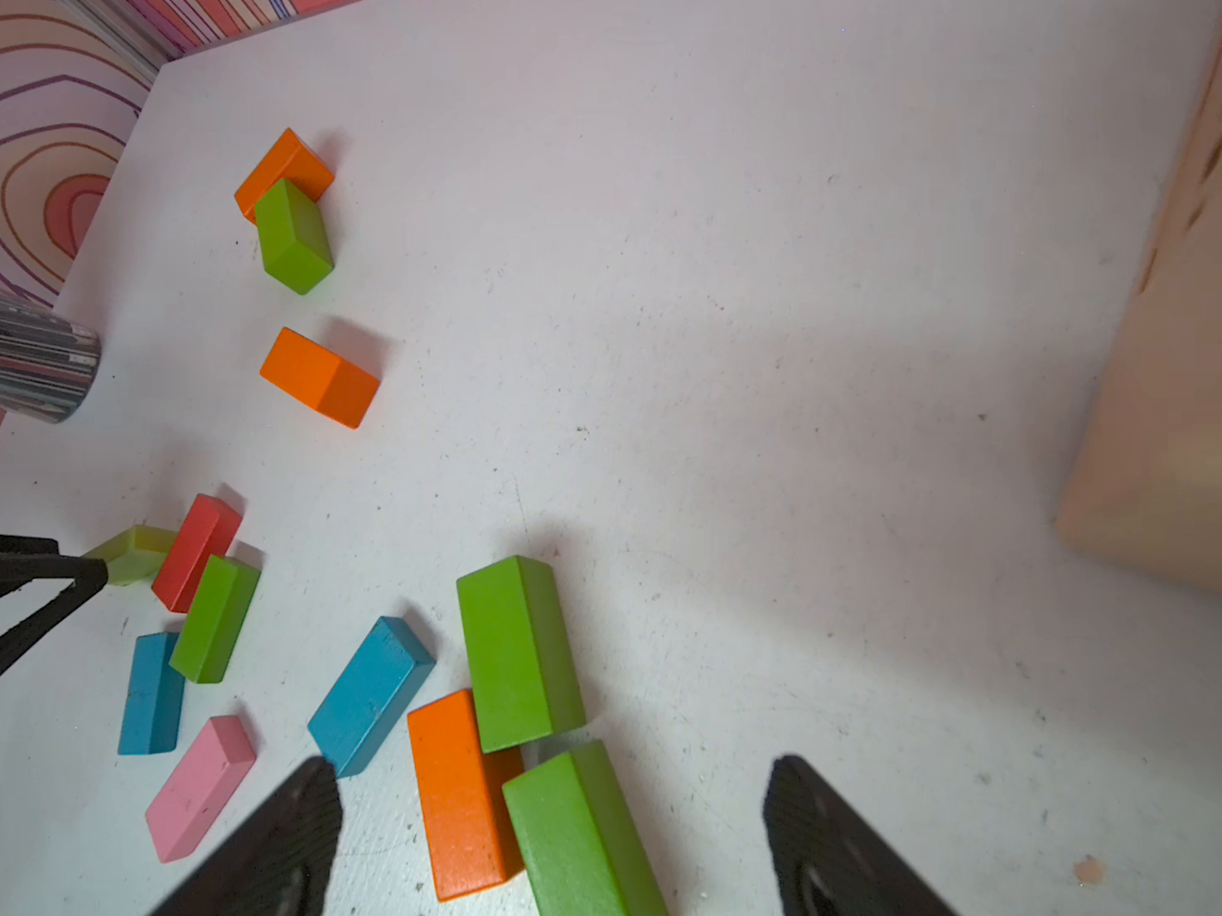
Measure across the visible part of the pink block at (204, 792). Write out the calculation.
Real span ≈ 3.2 cm
Opposite edges: (173, 771), (224, 806)
Span in the image = √((224 - 173)² + (806 - 771)²) = 62 px
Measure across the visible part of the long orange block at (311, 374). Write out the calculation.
Real span ≈ 6.3 cm
Opposite edges: (270, 352), (367, 405)
Span in the image = √((367 - 270)² + (405 - 352)²) = 111 px
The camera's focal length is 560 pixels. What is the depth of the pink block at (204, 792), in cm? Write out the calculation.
Distance from the camera = focal length · real span / span in the image = 560 · 3.2 / 62 = 28.9 cm
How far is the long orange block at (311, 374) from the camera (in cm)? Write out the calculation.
Distance from the camera = focal length · real span / span in the image = 560 · 6.3 / 111 = 31.8 cm
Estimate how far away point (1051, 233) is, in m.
0.187
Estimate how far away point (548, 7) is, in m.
0.339
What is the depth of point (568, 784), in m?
0.181
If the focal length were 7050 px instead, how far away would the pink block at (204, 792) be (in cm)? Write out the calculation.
Distance from the camera = focal length · real span / span in the image = 7050 · 3.2 / 62 = 363.9 cm
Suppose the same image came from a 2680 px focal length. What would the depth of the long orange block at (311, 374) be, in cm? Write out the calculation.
Distance from the camera = focal length · real span / span in the image = 2680 · 6.3 / 111 = 152.1 cm
